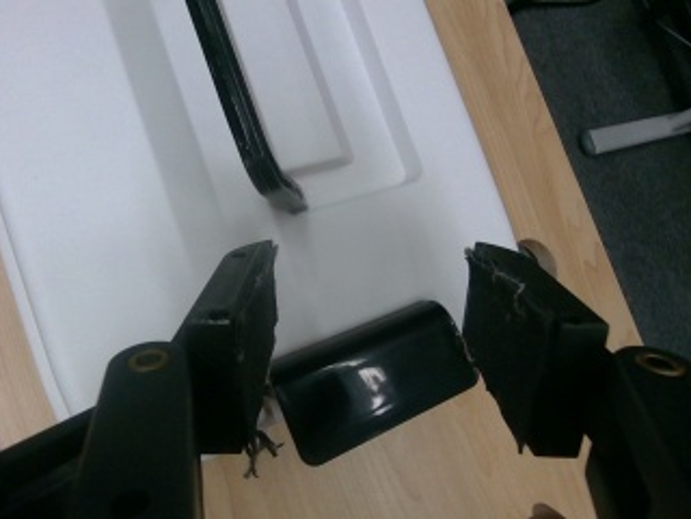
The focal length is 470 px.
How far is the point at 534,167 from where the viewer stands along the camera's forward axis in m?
0.408

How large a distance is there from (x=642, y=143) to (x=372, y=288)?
1.528 metres

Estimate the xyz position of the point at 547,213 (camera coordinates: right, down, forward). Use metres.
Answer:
(0.171, -0.039, 0.405)

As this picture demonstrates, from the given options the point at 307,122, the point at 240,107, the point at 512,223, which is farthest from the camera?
the point at 512,223

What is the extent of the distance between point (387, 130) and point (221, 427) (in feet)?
0.466

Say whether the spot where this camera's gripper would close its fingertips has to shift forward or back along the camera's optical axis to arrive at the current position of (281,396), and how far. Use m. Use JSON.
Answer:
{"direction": "forward", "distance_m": 0.025}

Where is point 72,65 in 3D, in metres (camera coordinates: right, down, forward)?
(-0.092, -0.065, 0.153)

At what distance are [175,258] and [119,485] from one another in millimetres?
115

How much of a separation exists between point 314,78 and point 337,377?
11.1 centimetres

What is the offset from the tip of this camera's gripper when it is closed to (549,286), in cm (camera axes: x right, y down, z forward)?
(3.1, -0.2, -3.1)

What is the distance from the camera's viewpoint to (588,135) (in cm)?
127.8

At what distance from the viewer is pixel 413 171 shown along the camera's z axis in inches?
7.30

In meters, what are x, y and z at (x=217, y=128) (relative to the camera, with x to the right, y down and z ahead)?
(-0.046, -0.047, 0.166)

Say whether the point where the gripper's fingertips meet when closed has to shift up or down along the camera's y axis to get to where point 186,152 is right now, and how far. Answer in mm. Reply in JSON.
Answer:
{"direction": "up", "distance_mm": 44}

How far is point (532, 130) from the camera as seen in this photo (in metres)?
0.415

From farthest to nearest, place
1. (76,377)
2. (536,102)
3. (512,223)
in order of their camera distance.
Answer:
(536,102) > (512,223) > (76,377)

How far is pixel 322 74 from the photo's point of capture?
0.592 feet

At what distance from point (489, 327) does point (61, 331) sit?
12.5 centimetres

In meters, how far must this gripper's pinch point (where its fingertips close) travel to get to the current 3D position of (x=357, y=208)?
0.065

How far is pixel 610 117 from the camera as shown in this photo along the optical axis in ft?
4.471

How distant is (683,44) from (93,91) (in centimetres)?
188.0

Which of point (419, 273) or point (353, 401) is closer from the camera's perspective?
point (353, 401)

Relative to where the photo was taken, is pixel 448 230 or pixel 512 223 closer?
pixel 448 230

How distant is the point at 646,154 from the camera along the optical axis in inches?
54.75

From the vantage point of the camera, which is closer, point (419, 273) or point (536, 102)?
point (419, 273)

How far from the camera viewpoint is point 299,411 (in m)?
0.138

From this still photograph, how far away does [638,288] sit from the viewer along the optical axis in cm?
127.5
